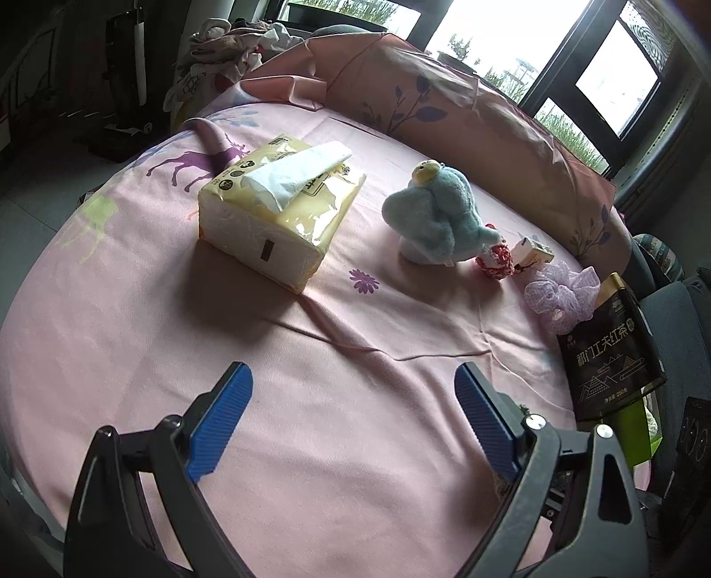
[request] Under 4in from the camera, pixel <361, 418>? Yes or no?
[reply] No
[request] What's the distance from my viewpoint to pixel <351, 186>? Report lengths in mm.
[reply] About 206mm
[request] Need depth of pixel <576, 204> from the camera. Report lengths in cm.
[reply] About 50.4cm
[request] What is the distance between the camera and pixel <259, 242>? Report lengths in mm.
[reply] About 159mm
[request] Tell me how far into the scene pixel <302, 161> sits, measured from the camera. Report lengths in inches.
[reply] About 6.6in
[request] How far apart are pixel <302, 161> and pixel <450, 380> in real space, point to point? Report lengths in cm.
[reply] About 19.1cm
